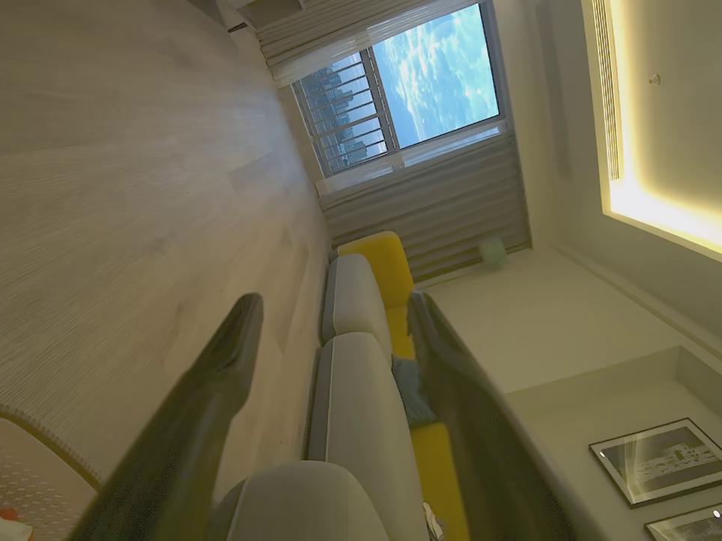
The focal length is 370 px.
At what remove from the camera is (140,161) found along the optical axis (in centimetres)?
90.5

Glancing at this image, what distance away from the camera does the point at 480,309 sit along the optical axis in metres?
3.310

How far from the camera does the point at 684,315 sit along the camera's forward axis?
2.539m

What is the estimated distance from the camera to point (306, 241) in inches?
99.94

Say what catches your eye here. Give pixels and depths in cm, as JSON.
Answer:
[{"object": "wooden floor", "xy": [54, 188], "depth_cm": 61.9}, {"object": "basket", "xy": [10, 458], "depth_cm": 35.2}]

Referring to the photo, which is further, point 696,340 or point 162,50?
point 696,340

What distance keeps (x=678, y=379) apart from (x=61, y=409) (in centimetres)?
319.6

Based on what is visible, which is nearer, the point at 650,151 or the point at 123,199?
the point at 123,199

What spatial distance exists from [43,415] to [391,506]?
95.0 cm

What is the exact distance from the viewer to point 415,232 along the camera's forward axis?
3.858 metres

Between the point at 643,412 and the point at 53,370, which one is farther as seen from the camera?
the point at 643,412

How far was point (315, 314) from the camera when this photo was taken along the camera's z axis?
7.168ft

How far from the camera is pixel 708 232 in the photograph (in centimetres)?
228.2

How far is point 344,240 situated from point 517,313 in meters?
1.777

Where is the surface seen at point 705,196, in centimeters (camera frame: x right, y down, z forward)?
(217.2, -46.7, 231.6)

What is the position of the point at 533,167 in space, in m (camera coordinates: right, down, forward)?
(1.607, -0.969, 3.473)

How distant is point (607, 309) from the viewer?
9.207ft

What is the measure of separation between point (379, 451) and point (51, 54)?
4.574 ft
